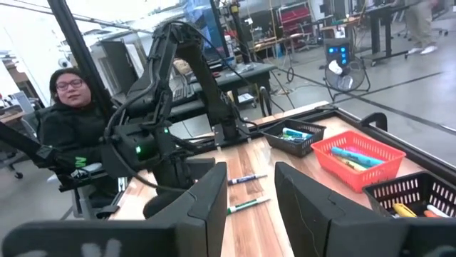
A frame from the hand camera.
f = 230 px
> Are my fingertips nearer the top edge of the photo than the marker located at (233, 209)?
Yes
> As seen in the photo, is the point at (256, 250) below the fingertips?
Yes
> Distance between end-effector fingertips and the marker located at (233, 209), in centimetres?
About 41 centimetres
